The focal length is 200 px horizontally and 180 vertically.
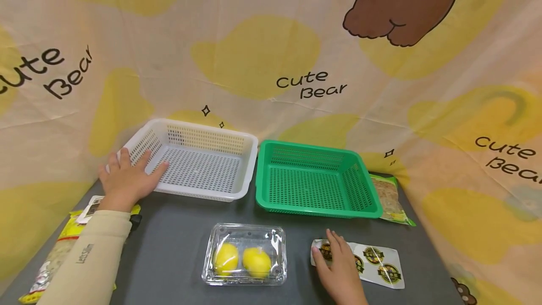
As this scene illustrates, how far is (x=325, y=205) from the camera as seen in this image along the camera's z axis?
0.65 m

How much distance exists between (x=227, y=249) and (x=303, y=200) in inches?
11.33

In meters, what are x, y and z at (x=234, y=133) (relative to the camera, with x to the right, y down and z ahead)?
(-0.134, -0.068, 0.678)

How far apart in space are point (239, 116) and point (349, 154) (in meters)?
0.40

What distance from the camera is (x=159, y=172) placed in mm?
486

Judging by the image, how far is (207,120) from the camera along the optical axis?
65.1 centimetres

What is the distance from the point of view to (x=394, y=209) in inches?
25.40

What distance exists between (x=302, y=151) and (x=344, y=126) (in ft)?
0.54

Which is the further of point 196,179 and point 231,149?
point 231,149

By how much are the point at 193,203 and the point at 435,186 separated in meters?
0.80

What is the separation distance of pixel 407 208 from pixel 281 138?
1.723 feet

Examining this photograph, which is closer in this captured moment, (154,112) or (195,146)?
(154,112)

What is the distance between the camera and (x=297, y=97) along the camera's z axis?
556 millimetres

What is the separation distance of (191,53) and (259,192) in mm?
417

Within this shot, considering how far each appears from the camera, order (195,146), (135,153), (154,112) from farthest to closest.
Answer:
(195,146), (154,112), (135,153)

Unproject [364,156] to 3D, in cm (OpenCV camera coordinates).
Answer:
(33.1, 1.6, 73.6)

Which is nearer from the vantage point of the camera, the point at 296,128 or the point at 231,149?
the point at 296,128

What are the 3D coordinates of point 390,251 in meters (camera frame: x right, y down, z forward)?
(0.319, 0.303, 0.547)

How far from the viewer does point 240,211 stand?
58.4 centimetres

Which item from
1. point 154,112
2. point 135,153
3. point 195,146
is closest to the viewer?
point 135,153

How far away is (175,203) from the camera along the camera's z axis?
565 mm

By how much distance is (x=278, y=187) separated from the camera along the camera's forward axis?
0.66m

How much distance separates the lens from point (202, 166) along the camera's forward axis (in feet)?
2.18
